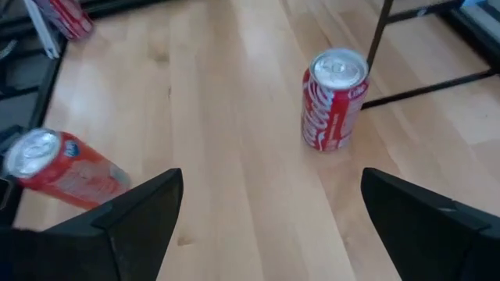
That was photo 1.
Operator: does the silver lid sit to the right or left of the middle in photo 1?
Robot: right
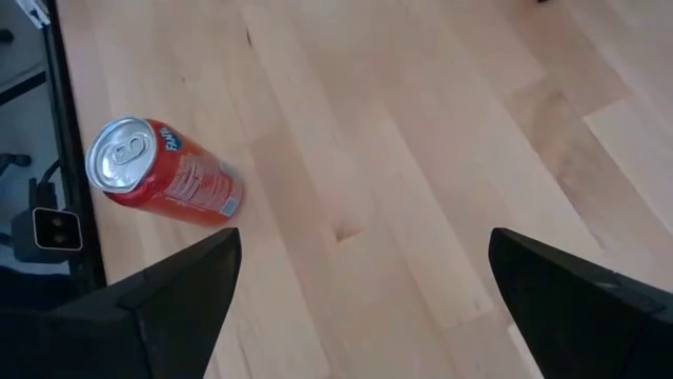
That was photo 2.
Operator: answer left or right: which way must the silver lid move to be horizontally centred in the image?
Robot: right
